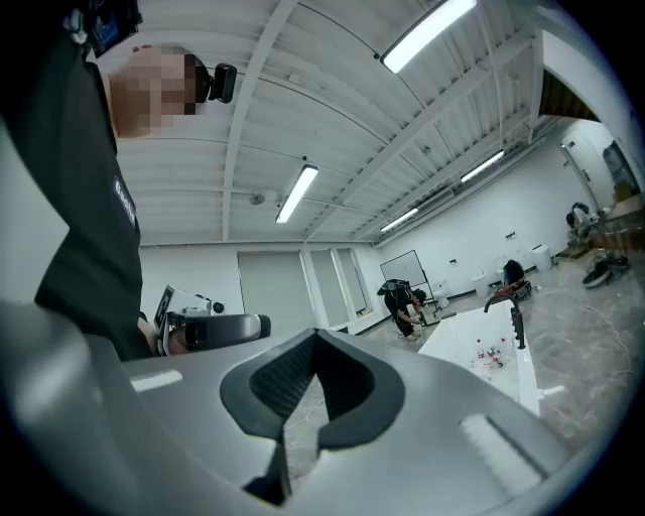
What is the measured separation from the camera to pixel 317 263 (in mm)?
4316

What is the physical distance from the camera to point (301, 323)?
11.326 feet

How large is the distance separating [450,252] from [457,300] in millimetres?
1419

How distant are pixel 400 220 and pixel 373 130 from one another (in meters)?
2.742

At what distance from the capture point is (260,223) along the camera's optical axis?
304.8 cm

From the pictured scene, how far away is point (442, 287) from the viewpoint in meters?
3.662

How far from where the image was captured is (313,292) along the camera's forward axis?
3785mm

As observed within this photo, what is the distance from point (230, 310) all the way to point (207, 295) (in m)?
0.566

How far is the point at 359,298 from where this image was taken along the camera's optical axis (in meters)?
4.646

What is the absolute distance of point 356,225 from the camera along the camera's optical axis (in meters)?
4.420

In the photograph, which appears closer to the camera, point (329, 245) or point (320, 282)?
point (320, 282)

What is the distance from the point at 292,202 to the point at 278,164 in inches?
22.33

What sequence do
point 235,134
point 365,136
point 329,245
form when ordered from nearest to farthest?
1. point 235,134
2. point 365,136
3. point 329,245

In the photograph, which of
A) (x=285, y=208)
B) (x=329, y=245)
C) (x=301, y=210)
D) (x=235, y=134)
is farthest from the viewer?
(x=329, y=245)

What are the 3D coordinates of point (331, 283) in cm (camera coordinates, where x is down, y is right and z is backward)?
(85.7, 34.0, -428.8)

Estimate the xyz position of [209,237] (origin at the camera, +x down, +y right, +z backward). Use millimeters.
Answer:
(-338, -2258, -2716)

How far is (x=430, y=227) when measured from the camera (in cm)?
414.0

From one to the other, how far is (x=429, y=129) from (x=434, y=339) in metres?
2.810

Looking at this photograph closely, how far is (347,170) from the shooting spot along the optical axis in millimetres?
2295

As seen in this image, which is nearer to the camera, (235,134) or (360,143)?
(235,134)

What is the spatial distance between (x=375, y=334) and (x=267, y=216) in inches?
154.46

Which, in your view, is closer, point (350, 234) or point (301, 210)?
point (301, 210)

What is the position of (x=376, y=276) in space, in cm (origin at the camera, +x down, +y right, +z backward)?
(80.1, 200.6, -509.9)
